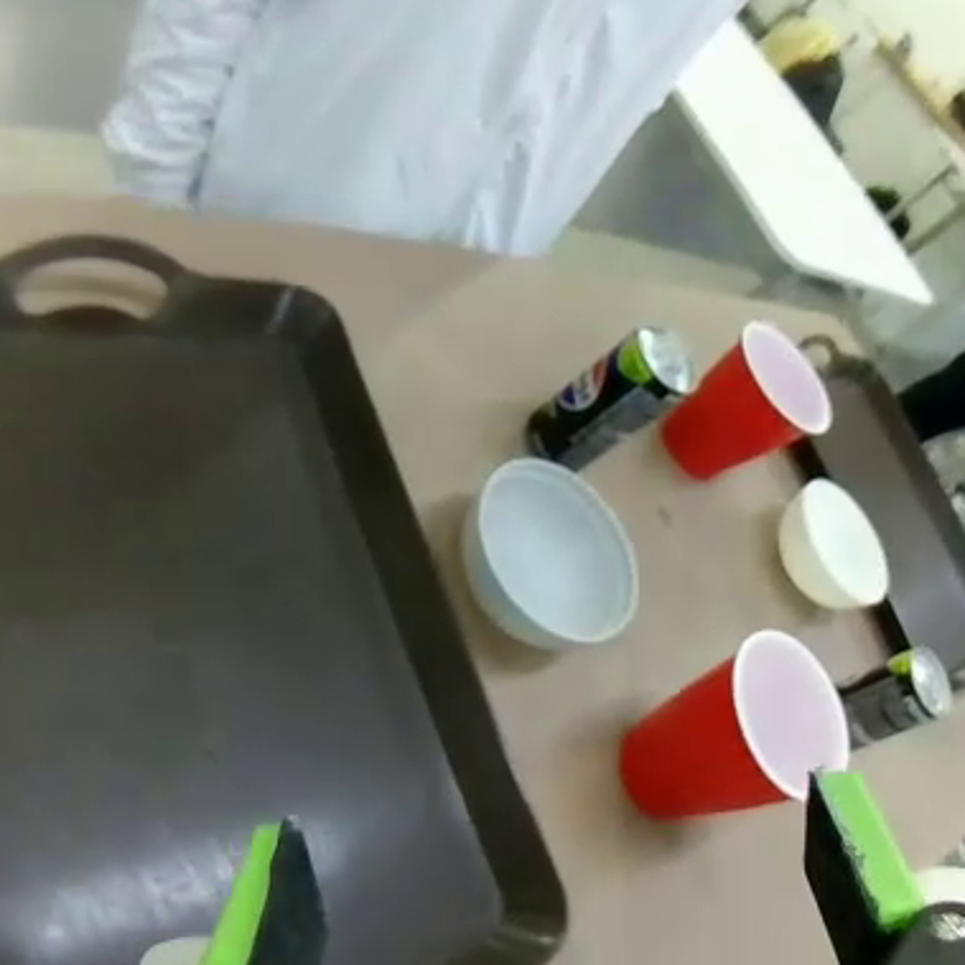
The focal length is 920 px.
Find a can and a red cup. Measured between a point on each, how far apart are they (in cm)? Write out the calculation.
Can: at (645, 373), depth ≈ 54.3 cm
Red cup: at (762, 398), depth ≈ 65.7 cm
Gap across the image ≈ 10.3 cm
Depth gap = 65.7 - 54.3 = 11.4 cm
Distance = √(gap across the image² + depth gap²) = √(10.3² + 11.4²) = 15.4 cm
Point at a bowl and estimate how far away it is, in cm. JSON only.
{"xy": [548, 556], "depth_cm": 55.7}
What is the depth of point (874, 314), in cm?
379.9
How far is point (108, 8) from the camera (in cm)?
188.5
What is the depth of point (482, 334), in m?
0.646
